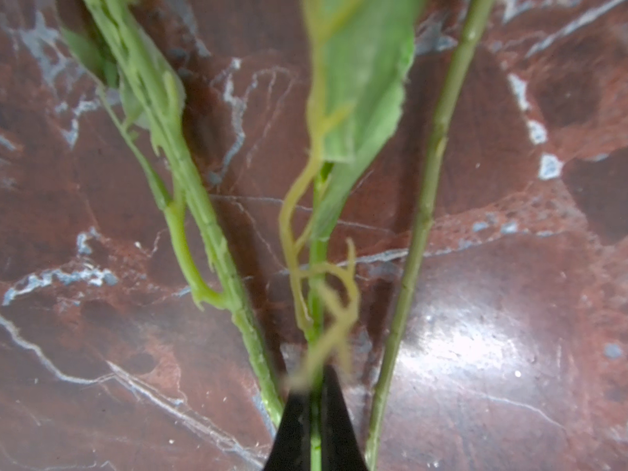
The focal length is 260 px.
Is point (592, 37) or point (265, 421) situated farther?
point (265, 421)

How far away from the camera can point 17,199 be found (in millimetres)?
94

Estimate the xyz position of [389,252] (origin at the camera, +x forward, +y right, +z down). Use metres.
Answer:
(0.081, 0.023, 0.005)

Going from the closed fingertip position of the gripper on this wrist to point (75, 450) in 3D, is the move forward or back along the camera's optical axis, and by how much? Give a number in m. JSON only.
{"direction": "forward", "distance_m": 0.033}

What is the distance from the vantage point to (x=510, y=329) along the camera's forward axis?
0.082m

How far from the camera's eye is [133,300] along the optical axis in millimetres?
99

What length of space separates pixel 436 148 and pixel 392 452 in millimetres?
105

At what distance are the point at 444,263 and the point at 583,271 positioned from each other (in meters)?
0.038

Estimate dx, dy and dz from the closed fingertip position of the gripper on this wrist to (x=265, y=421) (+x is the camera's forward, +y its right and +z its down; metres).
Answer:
(0.012, -0.020, 0.019)

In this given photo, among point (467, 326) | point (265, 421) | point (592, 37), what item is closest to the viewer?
point (592, 37)

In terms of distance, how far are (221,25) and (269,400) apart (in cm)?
11.5

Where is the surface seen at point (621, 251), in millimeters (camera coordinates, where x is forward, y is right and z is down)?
(72, 86, 4)

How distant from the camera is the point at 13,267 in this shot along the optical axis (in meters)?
0.103

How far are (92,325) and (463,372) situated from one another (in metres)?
0.139

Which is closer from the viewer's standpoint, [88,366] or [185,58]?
[185,58]

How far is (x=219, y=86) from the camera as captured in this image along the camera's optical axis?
2.94 inches

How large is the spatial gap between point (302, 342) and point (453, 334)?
51 millimetres

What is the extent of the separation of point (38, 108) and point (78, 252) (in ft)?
0.148

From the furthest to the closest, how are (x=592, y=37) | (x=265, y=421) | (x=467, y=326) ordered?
(x=265, y=421)
(x=467, y=326)
(x=592, y=37)

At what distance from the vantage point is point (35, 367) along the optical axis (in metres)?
0.116

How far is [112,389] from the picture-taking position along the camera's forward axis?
113 mm

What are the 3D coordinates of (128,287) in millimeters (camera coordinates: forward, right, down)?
(98, -68, 18)

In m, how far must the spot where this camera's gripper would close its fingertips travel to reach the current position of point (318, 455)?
0.023

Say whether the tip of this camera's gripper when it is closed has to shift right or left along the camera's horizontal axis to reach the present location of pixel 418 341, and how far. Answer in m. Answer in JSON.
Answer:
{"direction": "right", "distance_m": 0.034}

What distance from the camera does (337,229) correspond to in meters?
0.081

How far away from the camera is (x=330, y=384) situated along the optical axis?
0.274ft

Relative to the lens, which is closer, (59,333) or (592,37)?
(592,37)
